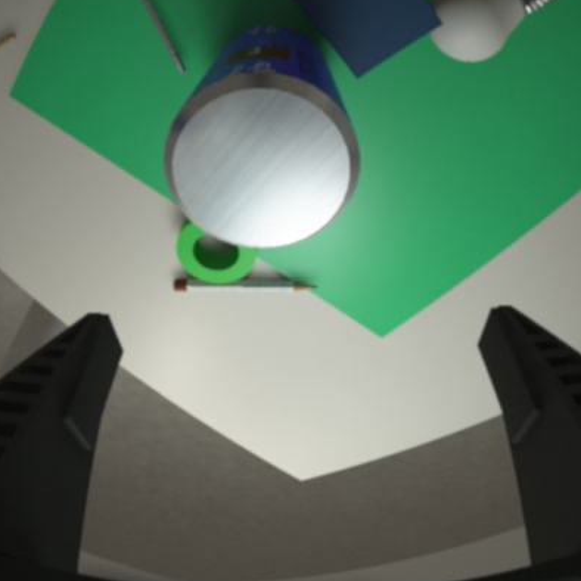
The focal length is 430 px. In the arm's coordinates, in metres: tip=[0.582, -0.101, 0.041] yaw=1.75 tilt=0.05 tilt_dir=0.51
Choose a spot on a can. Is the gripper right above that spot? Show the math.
Can: at (264, 143)
Where the gripper would land: (294, 186)
Error right in the picture ≈ -0.009 m
Error up in the picture ≈ 0.016 m
Picture right, in the arm's axes = (cos(yaw), sin(yaw)) = (cos(1.75), sin(1.75)) = (-0.178, 0.984)
Picture up, in the arm's axes = (-sin(yaw), cos(yaw)) = (-0.984, -0.178)
Move = error right × picture right + error up × picture up = -0.009 × (-0.178, 0.984) + 0.016 × (-0.984, -0.178) = (-0.014, -0.012) m
Target = tip + move = (0.582, -0.101) + (-0.014, -0.012) = (0.568, -0.113) m
Length of the move = √((-0.014)² + (-0.012)²) = 0.018 m
Lined up (within 0.02 m)? 0.018 < 0.02, so yes
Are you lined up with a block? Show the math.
Block: at (367, 6)
Where the gripper would land: (294, 186)
Error right in the picture ≈ 0.034 m
Error up in the picture ≈ 0.053 m
Picture right, in the arm's axes = (cos(yaw), sin(yaw)) = (cos(1.75), sin(1.75)) = (-0.178, 0.984)
Picture up, in the arm's axes = (-sin(yaw), cos(yaw)) = (-0.984, -0.178)
Move = error right × picture right + error up × picture up = 0.034 × (-0.178, 0.984) + 0.053 × (-0.984, -0.178) = (-0.058, 0.024) m
Target = tip + move = (0.582, -0.101) + (-0.058, 0.024) = (0.524, -0.077) m
Length of the move = √((-0.058)² + 0.024²) = 0.063 m
Lined up (within 0.02 m)? 0.063 ≥ 0.02, so no
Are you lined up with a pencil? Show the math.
Pencil: at (241, 286)
Where the gripper would land: (294, 186)
Error right in the picture ≈ -0.041 m
Error up in the picture ≈ -0.145 m
Picture right, in the arm's axes = (cos(yaw), sin(yaw)) = (cos(1.75), sin(1.75)) = (-0.178, 0.984)
Picture up, in the arm's axes = (-sin(yaw), cos(yaw)) = (-0.984, -0.178)
Move = error right × picture right + error up × picture up = -0.041 × (-0.178, 0.984) + (-0.145) × (-0.984, -0.178) = (0.150, -0.015) m
Target = tip + move = (0.582, -0.101) + (0.150, -0.015) = (0.732, -0.116) m
Length of the move = √(0.150² + (-0.015)²) = 0.151 m
Lined up (within 0.02 m)? 0.151 ≥ 0.02, so no
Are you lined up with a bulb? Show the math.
Bulb: at (490, 11)
Where the gripper would land: (294, 186)
Error right in the picture ≈ 0.095 m
Error up in the picture ≈ 0.056 m
Picture right, in the arm's axes = (cos(yaw), sin(yaw)) = (cos(1.75), sin(1.75)) = (-0.178, 0.984)
Picture up, in the arm's axes = (-sin(yaw), cos(yaw)) = (-0.984, -0.178)
Move = error right × picture right + error up × picture up = 0.095 × (-0.178, 0.984) + 0.056 × (-0.984, -0.178) = (-0.072, 0.084) m
Target = tip + move = (0.582, -0.101) + (-0.072, 0.084) = (0.510, -0.017) m
Length of the move = √((-0.072)² + 0.084²) = 0.111 m
Lined up (within 0.02 m)? 0.111 ≥ 0.02, so no
